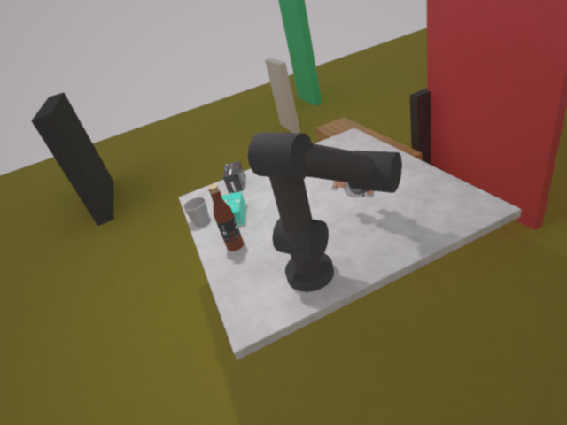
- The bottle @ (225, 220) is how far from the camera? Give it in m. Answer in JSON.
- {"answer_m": 1.13}
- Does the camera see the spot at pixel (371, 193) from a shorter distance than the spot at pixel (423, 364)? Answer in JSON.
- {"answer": true}
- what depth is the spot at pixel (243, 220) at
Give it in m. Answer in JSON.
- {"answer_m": 1.31}
